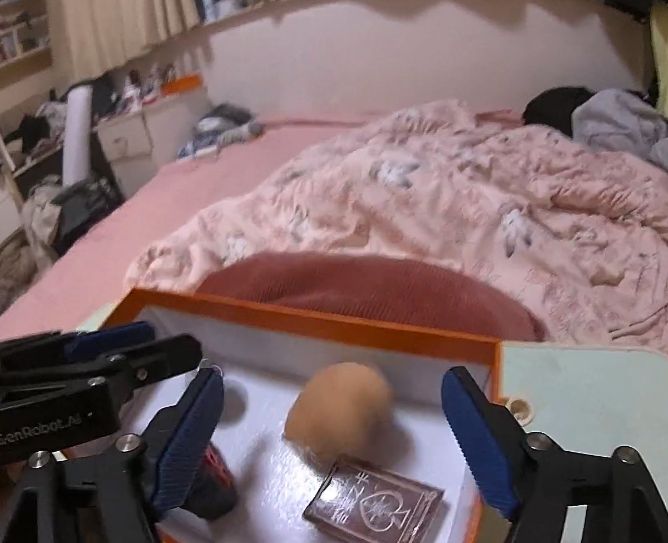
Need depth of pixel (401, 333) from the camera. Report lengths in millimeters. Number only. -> 160
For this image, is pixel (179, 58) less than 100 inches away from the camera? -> Yes
